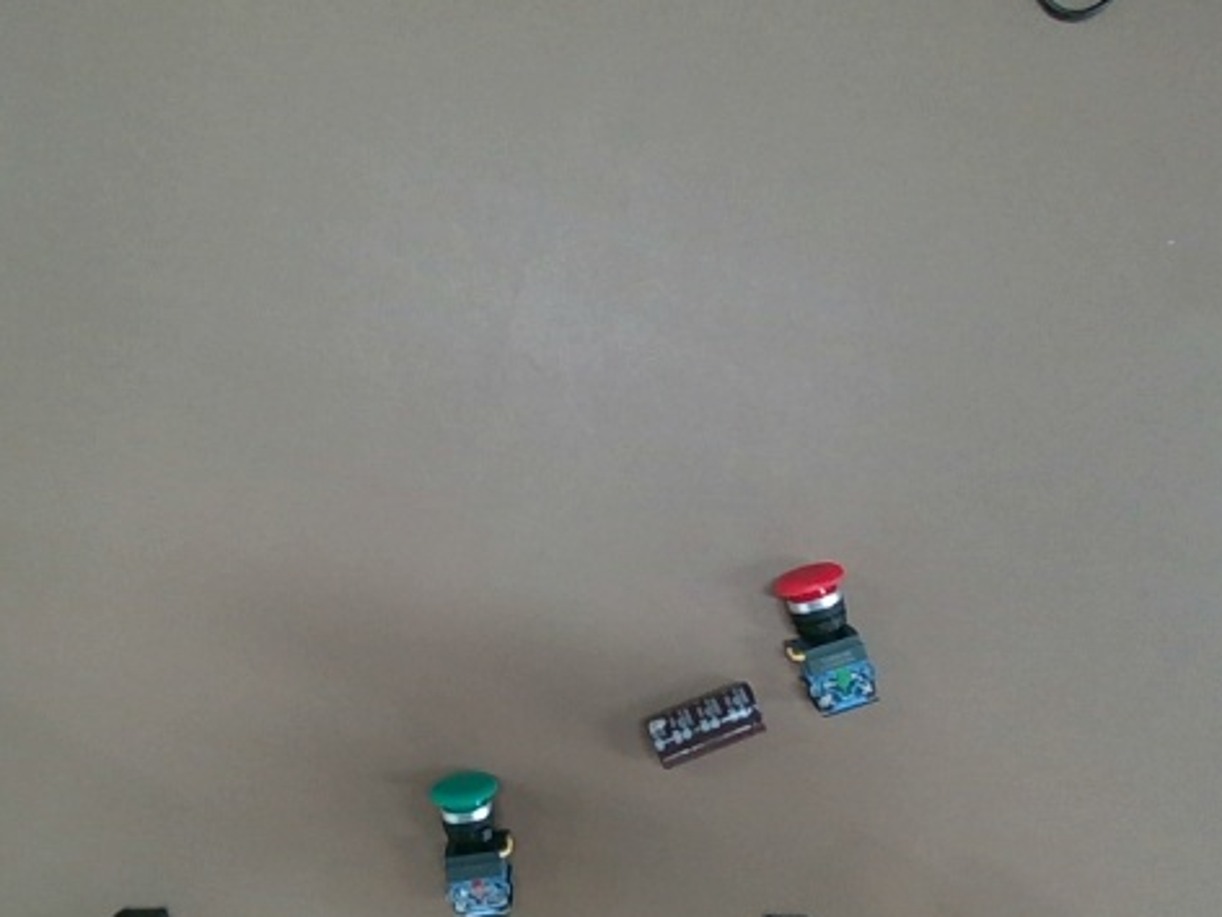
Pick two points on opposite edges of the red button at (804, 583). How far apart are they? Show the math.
Actual size ≈ 3.7 cm
Edges: (774, 591), (842, 574)
Apparent size = √((842 − 774)² + (591 − 574)²) = 70 px
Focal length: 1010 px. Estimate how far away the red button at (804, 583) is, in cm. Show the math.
Distance = focal length × actual size / apparent size = 1010 × 3.7 / 70 = 53.4 cm
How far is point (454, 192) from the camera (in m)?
0.544
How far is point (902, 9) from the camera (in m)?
0.527
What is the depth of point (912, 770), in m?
0.578
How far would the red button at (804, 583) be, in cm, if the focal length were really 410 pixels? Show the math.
Distance = focal length × actual size / apparent size = 410 × 3.7 / 70 = 21.7 cm
